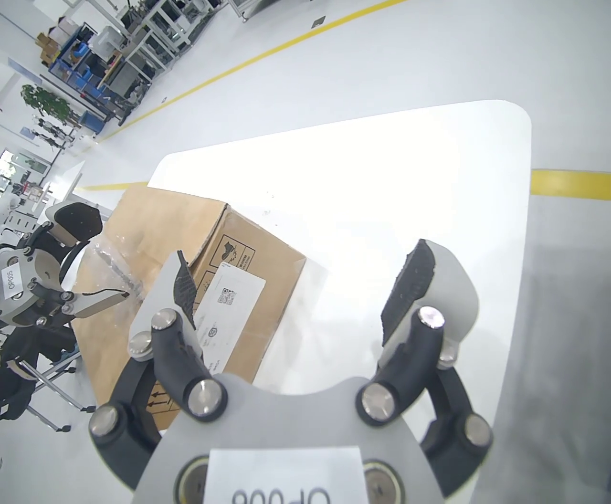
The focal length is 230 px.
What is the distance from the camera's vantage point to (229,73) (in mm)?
2412

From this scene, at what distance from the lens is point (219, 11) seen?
12.600 ft

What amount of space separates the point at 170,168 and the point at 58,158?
6770 mm

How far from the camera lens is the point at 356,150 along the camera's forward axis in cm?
36.7

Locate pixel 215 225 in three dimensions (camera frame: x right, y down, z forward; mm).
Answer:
(-74, -17, 214)

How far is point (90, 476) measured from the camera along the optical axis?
129.8 cm

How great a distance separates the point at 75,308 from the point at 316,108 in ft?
5.246

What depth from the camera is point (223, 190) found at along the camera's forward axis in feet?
1.756

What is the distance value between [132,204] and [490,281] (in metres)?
0.485

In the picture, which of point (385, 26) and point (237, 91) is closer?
point (385, 26)

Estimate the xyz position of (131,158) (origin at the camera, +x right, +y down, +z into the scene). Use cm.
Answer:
(-223.6, -117.4, 307.8)

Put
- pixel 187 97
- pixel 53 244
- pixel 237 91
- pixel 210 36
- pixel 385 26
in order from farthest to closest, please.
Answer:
pixel 210 36, pixel 187 97, pixel 237 91, pixel 385 26, pixel 53 244

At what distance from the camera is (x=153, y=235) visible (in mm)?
274

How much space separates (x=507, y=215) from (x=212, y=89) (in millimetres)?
3063

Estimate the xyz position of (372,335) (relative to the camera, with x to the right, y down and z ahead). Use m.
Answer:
(0.087, 0.105, 0.257)

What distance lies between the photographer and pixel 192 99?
271.0 centimetres

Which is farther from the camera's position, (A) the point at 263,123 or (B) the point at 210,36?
(B) the point at 210,36

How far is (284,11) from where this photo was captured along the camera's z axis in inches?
91.05

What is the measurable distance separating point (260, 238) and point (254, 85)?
2286 mm

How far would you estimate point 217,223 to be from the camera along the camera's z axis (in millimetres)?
216

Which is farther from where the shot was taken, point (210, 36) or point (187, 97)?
point (210, 36)

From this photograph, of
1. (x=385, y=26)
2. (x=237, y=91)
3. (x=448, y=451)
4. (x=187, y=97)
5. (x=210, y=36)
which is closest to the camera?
(x=448, y=451)

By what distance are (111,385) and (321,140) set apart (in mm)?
449
